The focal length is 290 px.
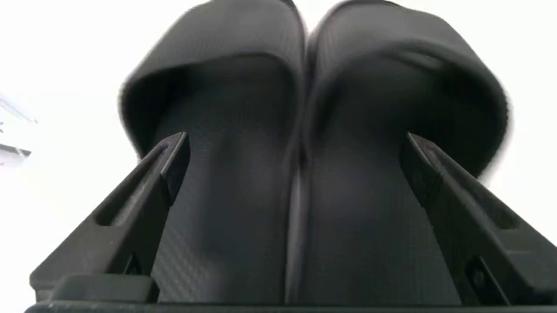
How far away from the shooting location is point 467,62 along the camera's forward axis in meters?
0.121

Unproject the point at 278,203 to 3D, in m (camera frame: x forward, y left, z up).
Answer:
(0.150, 0.000, -0.025)

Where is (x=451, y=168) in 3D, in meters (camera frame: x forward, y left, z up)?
(0.098, -0.061, -0.004)

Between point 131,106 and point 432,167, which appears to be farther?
point 131,106

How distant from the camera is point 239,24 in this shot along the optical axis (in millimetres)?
155

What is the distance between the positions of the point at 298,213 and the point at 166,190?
71 mm

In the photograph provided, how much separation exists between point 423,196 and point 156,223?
0.323 ft

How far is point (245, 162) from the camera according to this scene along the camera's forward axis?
6.05 inches

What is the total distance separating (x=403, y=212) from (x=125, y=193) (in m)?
0.126

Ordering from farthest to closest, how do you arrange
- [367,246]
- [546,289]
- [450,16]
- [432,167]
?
[450,16], [367,246], [432,167], [546,289]

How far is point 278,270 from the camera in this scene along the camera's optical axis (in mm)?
139

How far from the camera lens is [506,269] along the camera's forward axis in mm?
70

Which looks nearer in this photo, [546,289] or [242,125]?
[546,289]

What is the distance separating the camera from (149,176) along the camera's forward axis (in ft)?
0.326

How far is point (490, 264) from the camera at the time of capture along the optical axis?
0.075 metres

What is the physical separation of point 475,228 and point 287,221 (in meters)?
0.086

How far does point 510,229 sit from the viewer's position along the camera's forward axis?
7.7 cm

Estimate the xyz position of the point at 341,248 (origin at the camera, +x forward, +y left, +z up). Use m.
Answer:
(0.140, -0.032, -0.046)

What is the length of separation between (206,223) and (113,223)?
0.065 m

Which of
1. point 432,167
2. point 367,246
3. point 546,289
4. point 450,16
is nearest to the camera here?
point 546,289

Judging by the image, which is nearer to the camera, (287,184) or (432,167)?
(432,167)

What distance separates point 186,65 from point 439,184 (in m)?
0.119

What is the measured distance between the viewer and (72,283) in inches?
2.36
